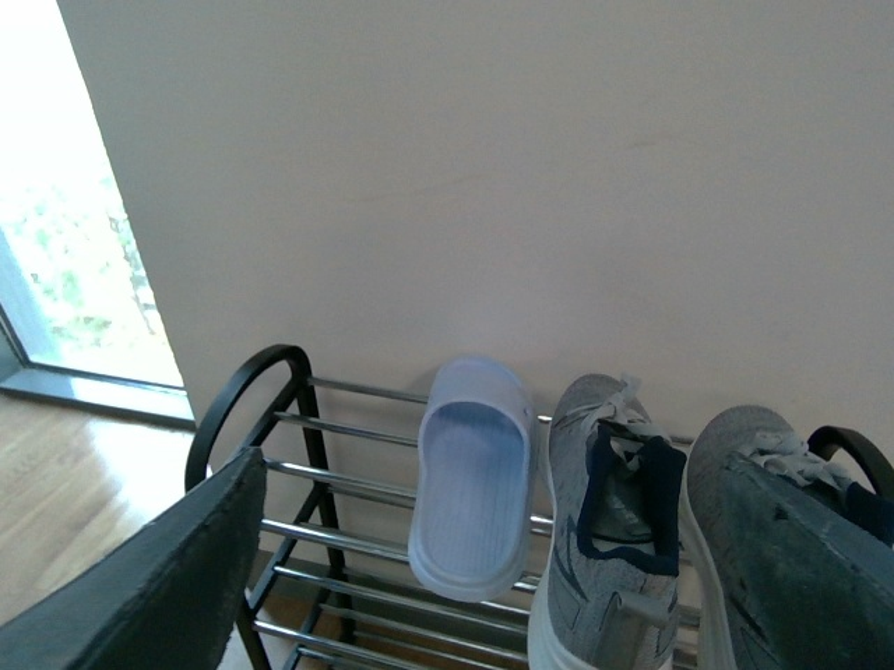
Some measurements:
The horizontal and vertical correction to target the sneaker at (604, 613) is 0.07 m right and 0.18 m down.
From the viewpoint of this photo, the sneaker at (604, 613) is 0.27 m away.
